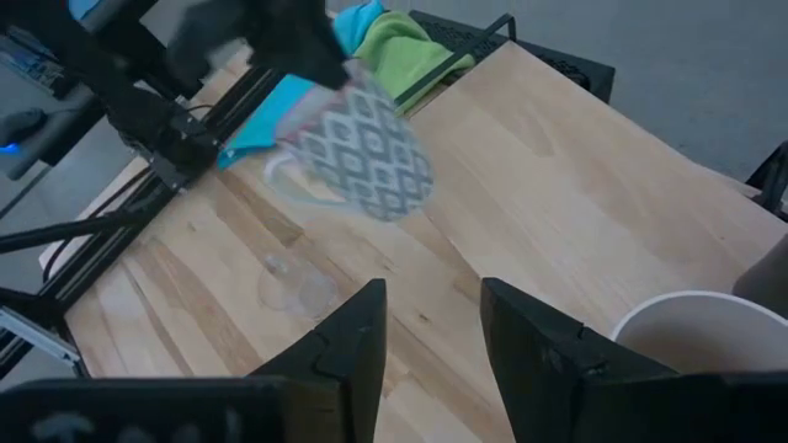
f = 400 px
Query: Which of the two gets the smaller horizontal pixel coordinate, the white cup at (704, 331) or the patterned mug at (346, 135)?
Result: The patterned mug
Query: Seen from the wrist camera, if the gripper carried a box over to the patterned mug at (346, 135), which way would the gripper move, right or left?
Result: Left
